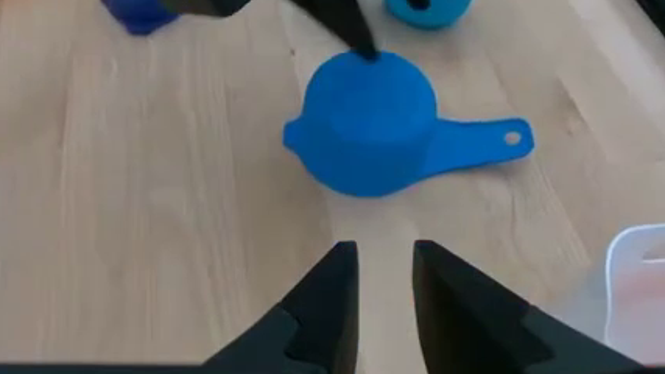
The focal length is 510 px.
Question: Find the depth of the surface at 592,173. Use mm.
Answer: about 313 millimeters

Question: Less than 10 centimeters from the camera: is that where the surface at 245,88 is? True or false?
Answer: false

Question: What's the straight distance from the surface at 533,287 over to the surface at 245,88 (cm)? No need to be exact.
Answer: about 20 centimeters

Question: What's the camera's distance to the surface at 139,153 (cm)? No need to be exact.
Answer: about 28 centimeters

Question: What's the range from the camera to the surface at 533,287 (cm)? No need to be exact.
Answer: about 27 centimeters

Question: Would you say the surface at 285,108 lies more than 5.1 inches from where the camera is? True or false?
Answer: true

